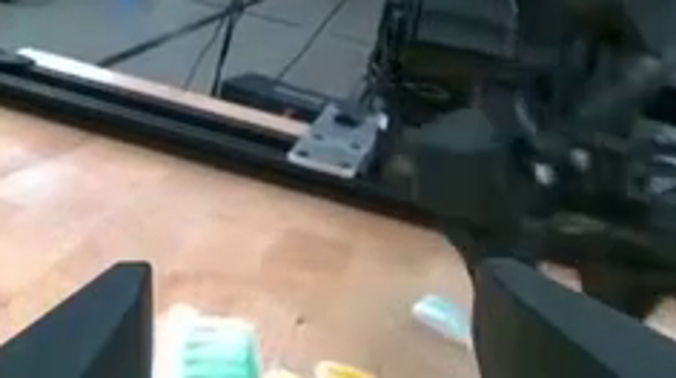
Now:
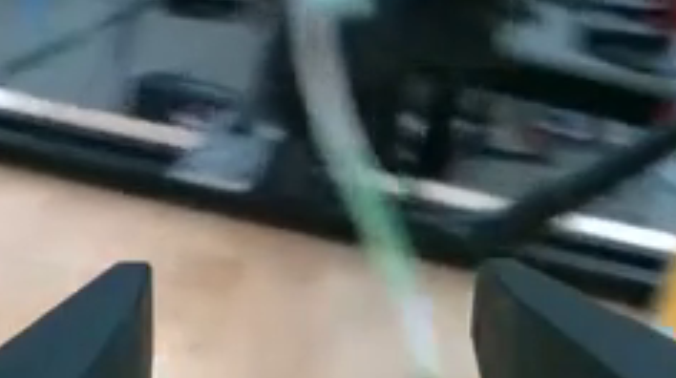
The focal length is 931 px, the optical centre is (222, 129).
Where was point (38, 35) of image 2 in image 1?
[133, 32]
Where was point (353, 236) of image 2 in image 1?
[460, 226]
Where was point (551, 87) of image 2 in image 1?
[659, 100]
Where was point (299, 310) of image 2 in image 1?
[405, 292]
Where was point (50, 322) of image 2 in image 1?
on the gripper
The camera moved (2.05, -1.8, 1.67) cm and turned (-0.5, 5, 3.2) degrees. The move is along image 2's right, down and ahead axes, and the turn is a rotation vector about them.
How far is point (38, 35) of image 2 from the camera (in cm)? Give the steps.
Match in image 1: (133, 32)
Lens distortion: small
With the camera's turn undone = (133, 32) rotated by (0.5, -5, -3.2) degrees = (44, 30)
Shift in x = 44 − 38 = 6 px, too small to triangulate
Depth ≈ 472.9 cm
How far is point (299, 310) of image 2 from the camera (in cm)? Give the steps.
Match in image 1: (405, 292)
Lens distortion: small
With the camera's turn undone = (405, 292) rotated by (0.5, -5, -3.2) degrees = (330, 273)
Shift in y = 273 − 310 = -37 px
Pixels from centre = 273 − 129 = 144 px
Depth = (focal length × move down − pixels from centre × move ahead) / shift = (931 × (-1.8) − 144 × 1.67) / (-37) = (-1675.8 − 240.48) / (-37) = -1916.28 / (-37) = 51.8 cm
